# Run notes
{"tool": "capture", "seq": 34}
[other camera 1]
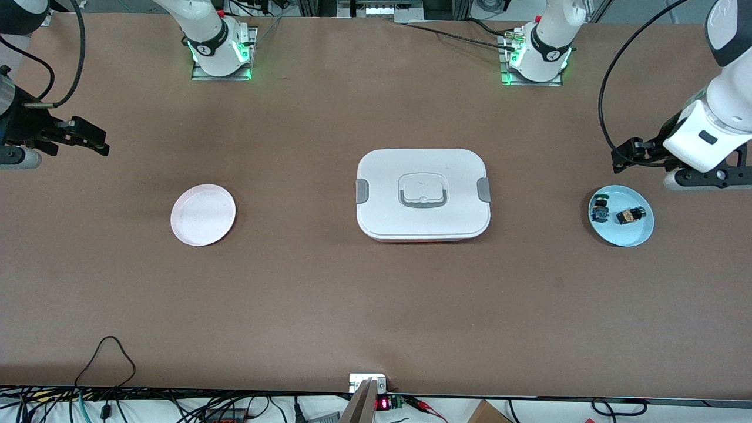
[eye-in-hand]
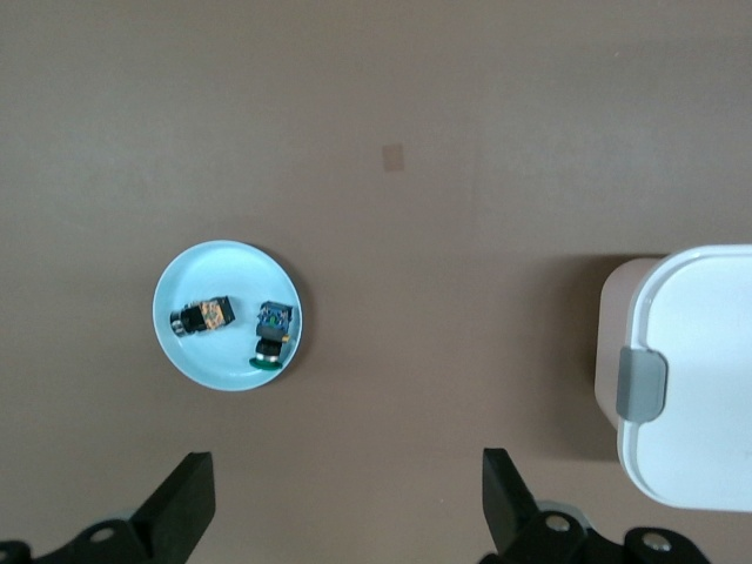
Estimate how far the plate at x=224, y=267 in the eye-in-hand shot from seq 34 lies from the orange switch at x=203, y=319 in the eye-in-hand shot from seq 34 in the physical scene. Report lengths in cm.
6.6 cm
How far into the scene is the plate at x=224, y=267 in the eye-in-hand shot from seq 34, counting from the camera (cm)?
55.2 cm
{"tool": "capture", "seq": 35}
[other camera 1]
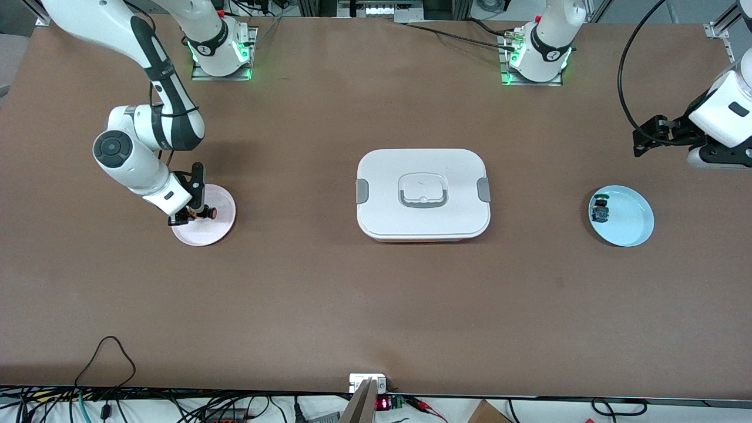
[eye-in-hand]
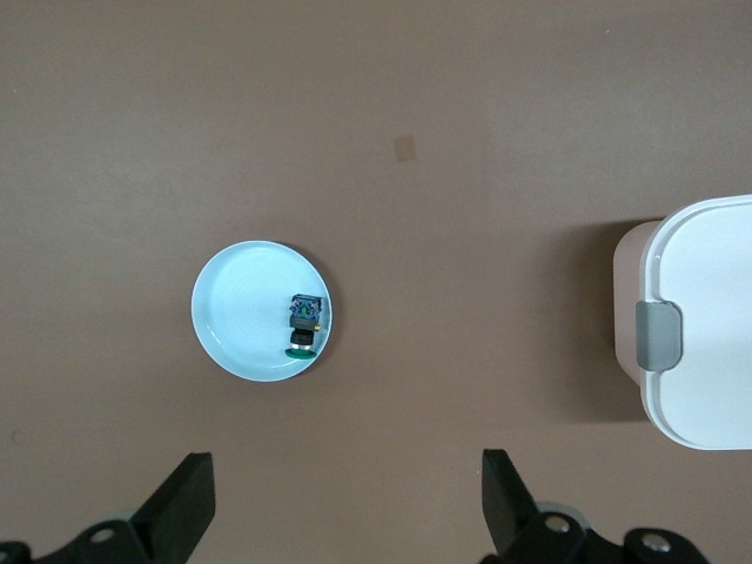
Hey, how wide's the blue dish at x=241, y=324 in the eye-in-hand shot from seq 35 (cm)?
18.6 cm
